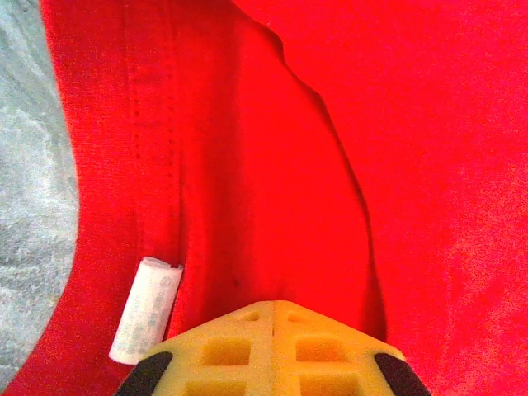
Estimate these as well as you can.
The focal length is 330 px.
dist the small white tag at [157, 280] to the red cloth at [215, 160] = 1.4 in
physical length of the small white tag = 1.0 in
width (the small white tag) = 0.4 in
